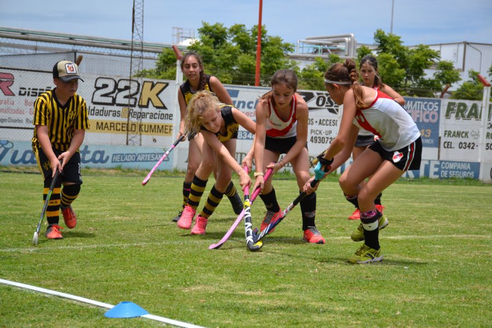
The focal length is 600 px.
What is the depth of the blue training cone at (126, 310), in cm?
332.0
